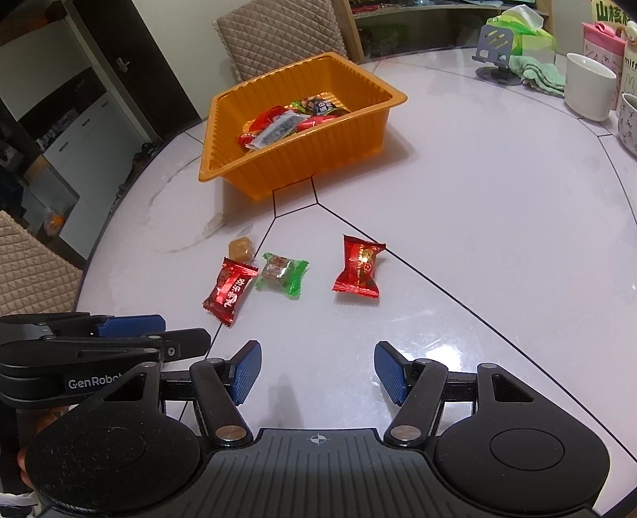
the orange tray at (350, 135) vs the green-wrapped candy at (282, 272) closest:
the green-wrapped candy
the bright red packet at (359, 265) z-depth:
21.3 cm
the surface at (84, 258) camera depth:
164.5 cm
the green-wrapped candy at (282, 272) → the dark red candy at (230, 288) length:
4.8 cm
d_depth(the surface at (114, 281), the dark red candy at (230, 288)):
9.4 cm
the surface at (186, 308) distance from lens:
26.9 cm
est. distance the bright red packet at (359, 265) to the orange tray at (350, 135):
14.5 cm
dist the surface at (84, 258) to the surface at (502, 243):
232.3 cm
